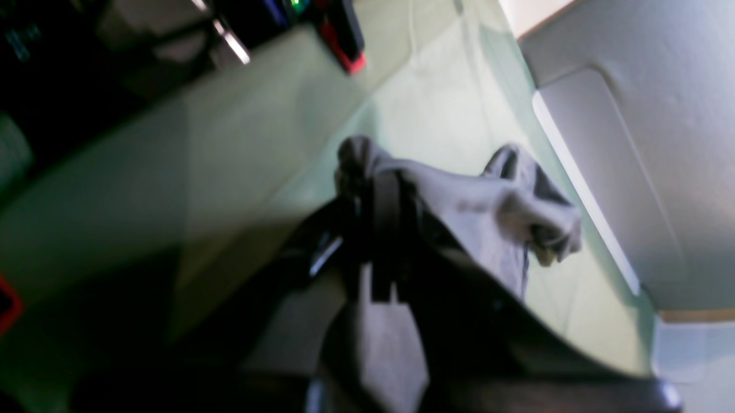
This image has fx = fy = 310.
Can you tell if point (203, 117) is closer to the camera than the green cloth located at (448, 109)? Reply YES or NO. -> YES
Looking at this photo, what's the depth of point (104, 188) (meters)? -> It's 0.209 meters away.
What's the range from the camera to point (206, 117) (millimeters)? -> The depth is 254 millimeters.
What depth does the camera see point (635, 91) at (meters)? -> I'd say 0.550 meters.
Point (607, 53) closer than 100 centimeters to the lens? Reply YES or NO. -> YES
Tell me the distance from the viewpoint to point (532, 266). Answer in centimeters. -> Maybe 47.5 centimeters.
